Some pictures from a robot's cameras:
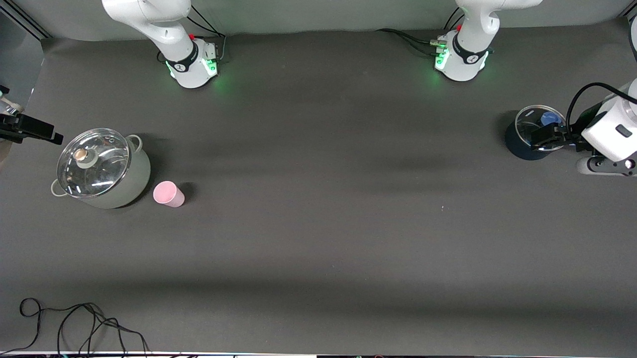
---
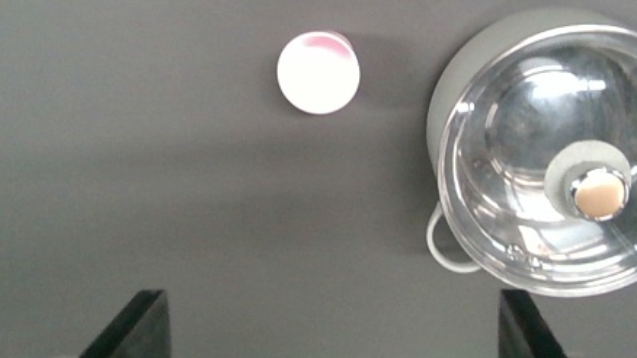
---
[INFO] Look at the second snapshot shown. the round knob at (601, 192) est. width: 0.04 metres
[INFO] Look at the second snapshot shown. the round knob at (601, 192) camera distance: 0.43 metres
